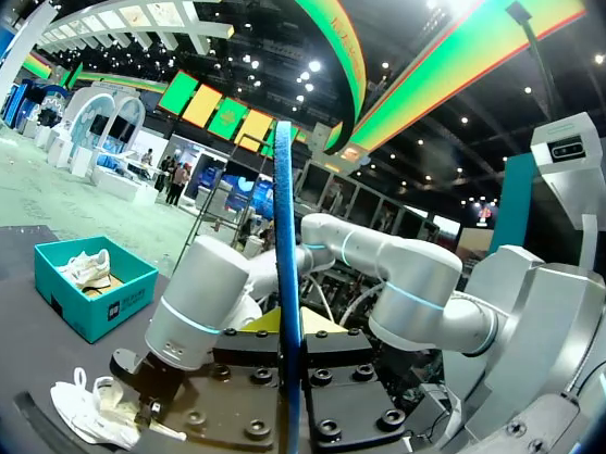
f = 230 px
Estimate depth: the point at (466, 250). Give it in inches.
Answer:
228.4
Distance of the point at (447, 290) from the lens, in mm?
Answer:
310
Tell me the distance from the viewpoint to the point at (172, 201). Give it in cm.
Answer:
611.9
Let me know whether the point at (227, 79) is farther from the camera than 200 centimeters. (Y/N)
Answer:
Y
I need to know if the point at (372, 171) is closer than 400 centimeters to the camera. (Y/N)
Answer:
N
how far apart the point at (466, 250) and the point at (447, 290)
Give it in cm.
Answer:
732.3
